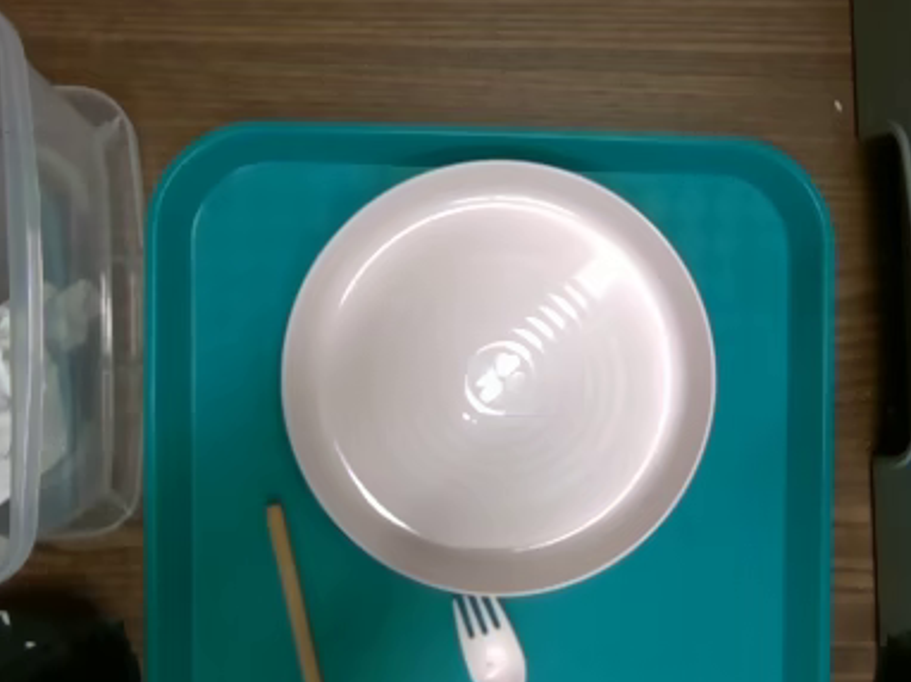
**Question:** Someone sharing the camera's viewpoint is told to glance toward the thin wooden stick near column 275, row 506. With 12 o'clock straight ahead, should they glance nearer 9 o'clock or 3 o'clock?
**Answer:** 9 o'clock.

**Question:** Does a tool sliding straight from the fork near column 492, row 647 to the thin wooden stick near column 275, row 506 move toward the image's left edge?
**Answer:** Yes.

